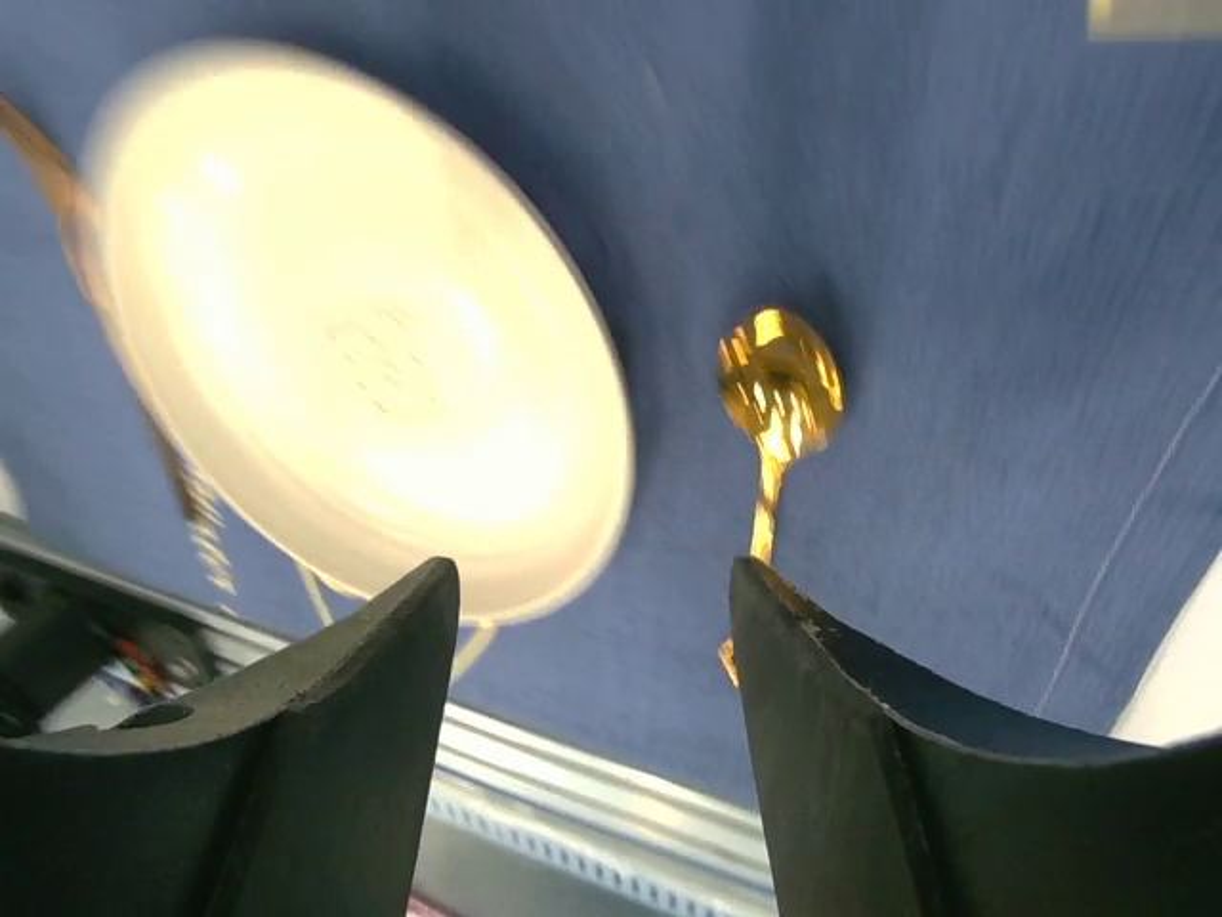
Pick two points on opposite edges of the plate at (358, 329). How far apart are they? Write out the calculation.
Actual span ~ 21.7 cm
Edge pixels: (125, 85), (592, 576)
Span in pixels = sqrt((592 - 125)**2 + (576 - 85)**2) = 678 px
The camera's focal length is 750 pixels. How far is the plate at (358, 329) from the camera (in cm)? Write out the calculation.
Depth = focal length * actual span / span in pixels = 750 * 21.7 / 678 = 24.0 cm
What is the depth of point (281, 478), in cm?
30.6
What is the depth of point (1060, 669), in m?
0.23
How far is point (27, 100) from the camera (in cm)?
25.4
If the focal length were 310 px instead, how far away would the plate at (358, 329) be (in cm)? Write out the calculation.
Depth = focal length * actual span / span in pixels = 310 * 21.7 / 678 = 9.9 cm
